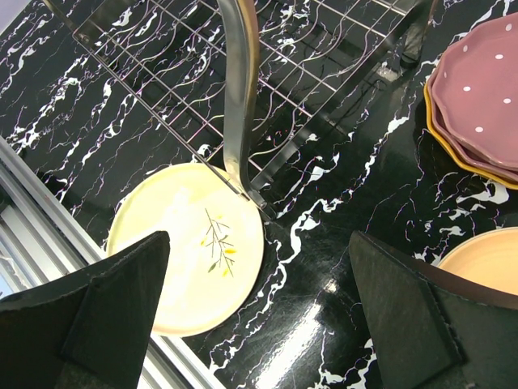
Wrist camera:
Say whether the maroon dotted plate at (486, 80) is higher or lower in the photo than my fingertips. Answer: The maroon dotted plate at (486, 80) is higher in the photo.
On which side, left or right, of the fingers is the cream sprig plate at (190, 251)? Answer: It's left for the cream sprig plate at (190, 251).
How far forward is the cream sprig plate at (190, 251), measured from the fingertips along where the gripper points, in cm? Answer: 12.0 cm from the fingertips.
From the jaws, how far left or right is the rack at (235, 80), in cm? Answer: Probably 1.3 cm to the left.
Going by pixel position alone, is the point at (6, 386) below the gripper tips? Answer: Yes.
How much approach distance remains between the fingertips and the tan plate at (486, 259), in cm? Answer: 6.6 cm from the fingertips.
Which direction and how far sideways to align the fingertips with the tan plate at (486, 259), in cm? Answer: My estimate is 21.6 cm to the right.
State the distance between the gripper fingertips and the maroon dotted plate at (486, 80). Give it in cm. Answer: It measures 32.3 cm.
